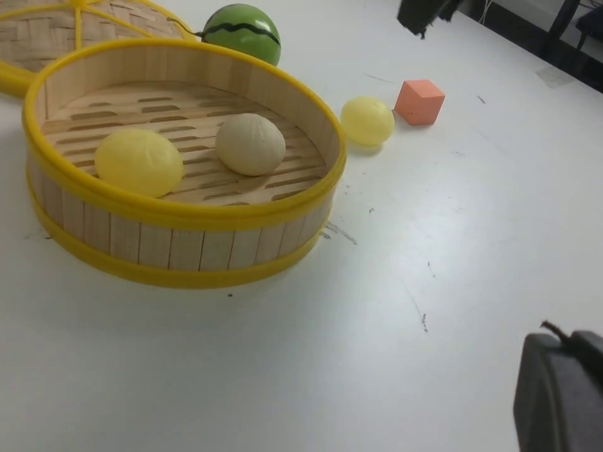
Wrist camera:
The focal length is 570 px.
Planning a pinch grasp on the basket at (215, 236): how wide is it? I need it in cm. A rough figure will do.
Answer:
roughly 20 centimeters
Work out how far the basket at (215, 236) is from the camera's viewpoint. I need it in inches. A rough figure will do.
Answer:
Maybe 13 inches.
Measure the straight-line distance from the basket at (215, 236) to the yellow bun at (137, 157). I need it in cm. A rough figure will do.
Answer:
Around 7 centimeters, point to point.
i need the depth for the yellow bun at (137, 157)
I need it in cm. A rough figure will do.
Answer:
36 centimeters from the camera.
